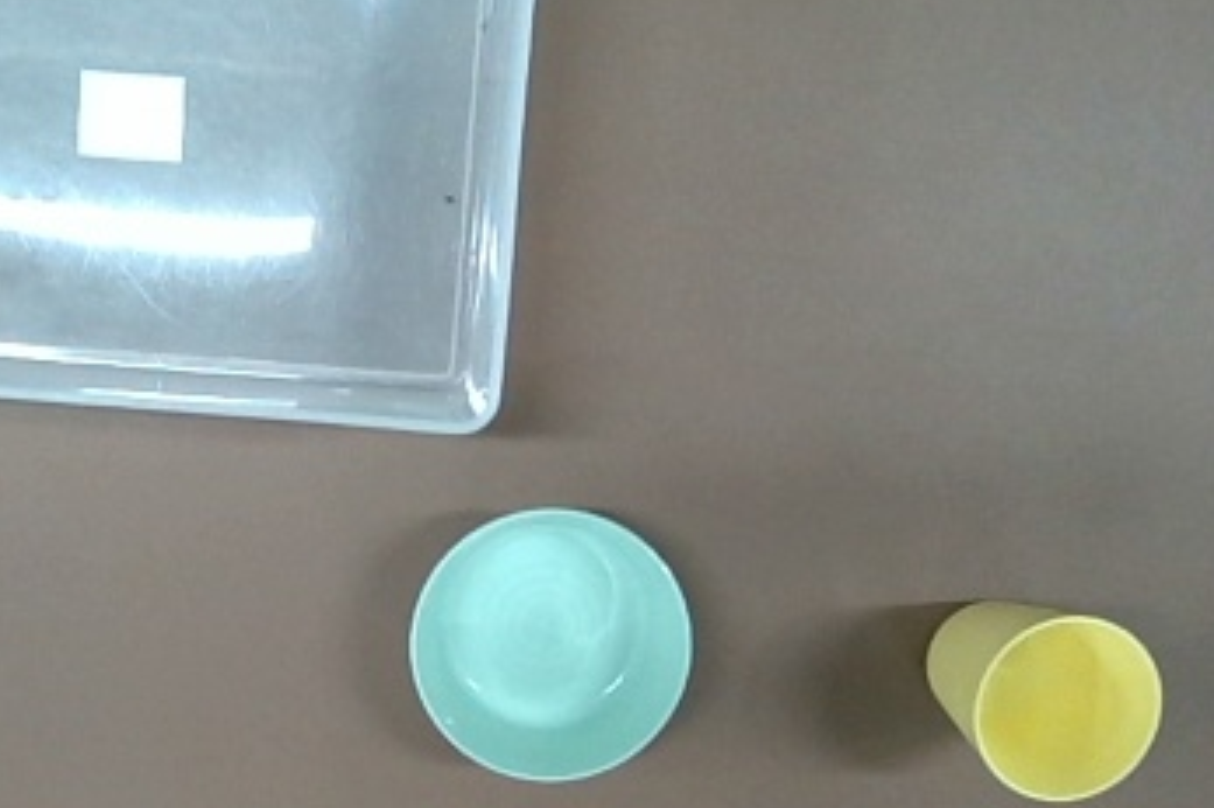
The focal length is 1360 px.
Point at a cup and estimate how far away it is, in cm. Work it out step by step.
Position in the image: (1054, 690)
Edge pixels: (1044, 610), (1044, 799)
Apparent size = 799 − 610 = 189 px
Physical size ≈ 7.7 cm
Distance from the camera = focal length × physical size ÷ apparent size = 1360 × 7.7 ÷ 189 = 55.4 cm
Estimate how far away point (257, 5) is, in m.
0.575
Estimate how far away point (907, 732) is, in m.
0.631
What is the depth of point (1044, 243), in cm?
59.3
